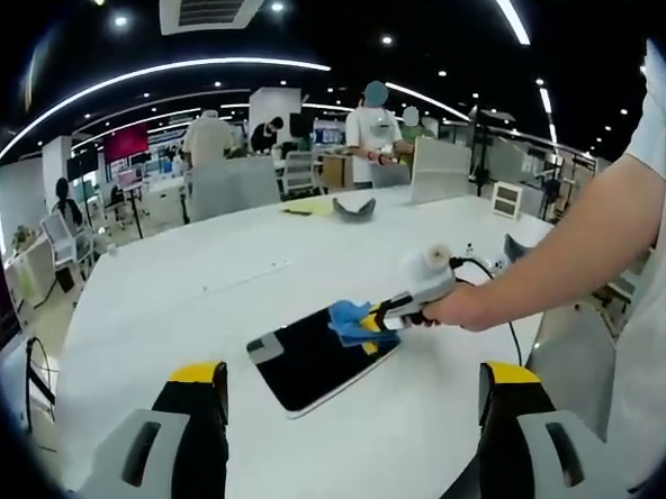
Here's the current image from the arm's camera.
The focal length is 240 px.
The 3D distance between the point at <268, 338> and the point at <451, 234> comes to 78 cm.
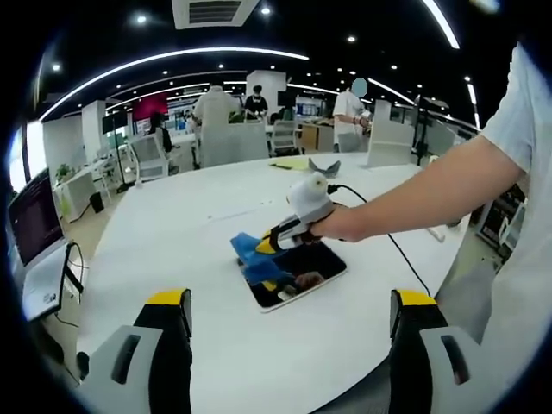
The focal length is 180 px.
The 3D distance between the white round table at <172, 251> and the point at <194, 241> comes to 7 cm.
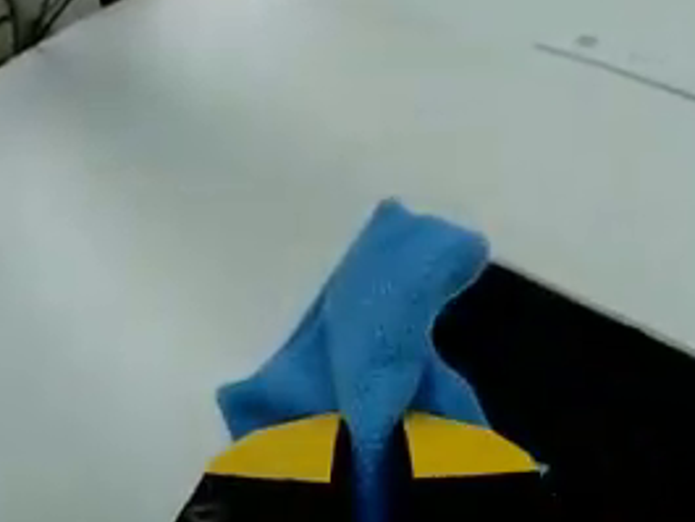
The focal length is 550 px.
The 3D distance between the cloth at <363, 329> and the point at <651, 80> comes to 31 cm.
